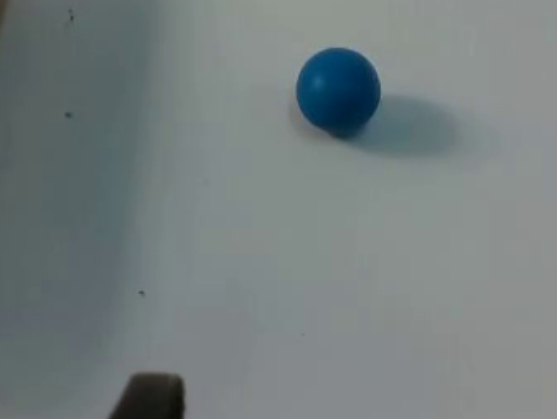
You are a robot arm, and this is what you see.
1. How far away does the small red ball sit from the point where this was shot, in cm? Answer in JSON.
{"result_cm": null}
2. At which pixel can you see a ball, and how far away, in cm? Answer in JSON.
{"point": [340, 91], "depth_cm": 48.2}
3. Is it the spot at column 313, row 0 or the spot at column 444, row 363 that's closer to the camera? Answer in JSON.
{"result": "spot at column 444, row 363"}
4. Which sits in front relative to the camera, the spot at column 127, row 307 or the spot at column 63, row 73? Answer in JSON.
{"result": "spot at column 127, row 307"}
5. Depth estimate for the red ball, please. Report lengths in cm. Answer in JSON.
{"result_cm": null}
